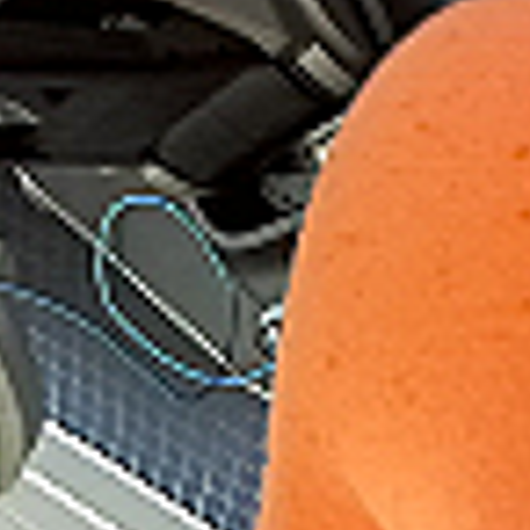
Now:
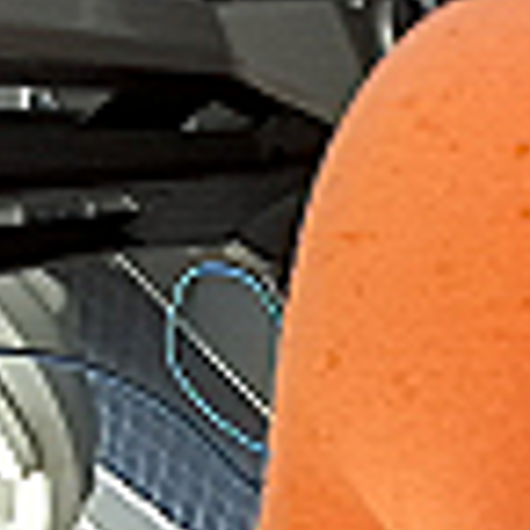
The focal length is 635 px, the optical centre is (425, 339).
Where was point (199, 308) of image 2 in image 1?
[126, 240]
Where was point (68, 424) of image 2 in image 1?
[3, 361]
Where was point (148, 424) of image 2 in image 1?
[96, 375]
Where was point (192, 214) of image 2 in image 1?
[97, 127]
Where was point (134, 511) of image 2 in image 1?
[89, 464]
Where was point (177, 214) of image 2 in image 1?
[81, 126]
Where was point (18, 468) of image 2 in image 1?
out of view
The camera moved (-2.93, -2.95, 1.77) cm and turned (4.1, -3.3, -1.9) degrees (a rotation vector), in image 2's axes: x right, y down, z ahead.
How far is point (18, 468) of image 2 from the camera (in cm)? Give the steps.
Same point in image 1: out of view, so can't triangulate
Estimated depth ≈ 62.5 cm
